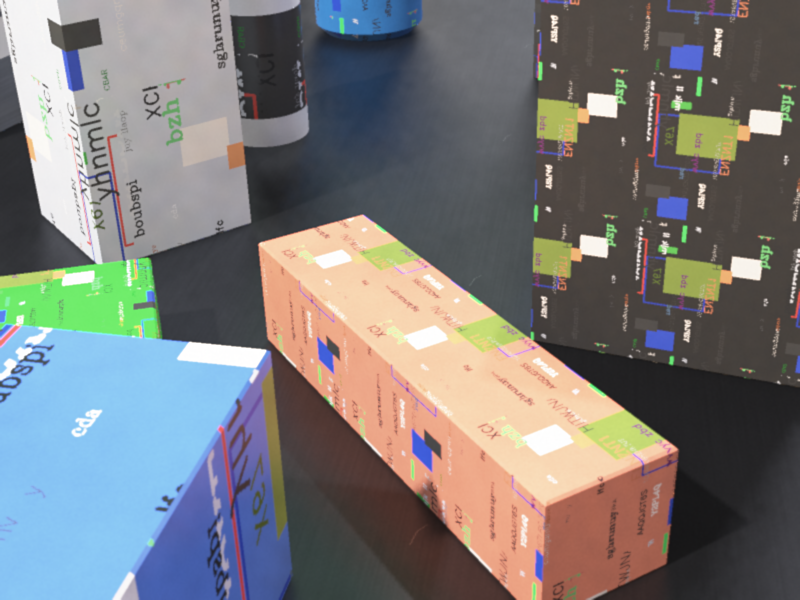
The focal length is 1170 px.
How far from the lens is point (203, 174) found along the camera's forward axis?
0.499 meters

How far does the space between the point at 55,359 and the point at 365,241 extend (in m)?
0.150

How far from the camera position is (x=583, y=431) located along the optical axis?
312mm

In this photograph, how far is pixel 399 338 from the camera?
1.170 ft

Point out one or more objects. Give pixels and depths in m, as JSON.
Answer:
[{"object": "box", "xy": [472, 413], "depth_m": 0.321}]

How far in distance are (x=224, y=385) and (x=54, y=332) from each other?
5.4 centimetres

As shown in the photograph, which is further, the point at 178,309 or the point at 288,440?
the point at 178,309

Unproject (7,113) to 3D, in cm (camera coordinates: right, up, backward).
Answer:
(-21.1, 10.0, -63.2)

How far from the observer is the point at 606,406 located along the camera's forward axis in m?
0.322

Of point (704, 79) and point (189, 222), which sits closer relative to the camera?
point (704, 79)

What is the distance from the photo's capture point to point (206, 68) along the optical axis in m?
0.480

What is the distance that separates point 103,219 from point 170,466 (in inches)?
9.86

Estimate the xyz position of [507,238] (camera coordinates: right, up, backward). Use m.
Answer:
(0.046, 0.026, -0.504)

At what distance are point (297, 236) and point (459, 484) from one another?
13.0 centimetres

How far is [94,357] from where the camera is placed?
288mm

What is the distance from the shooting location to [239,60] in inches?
22.89

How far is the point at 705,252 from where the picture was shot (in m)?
0.388
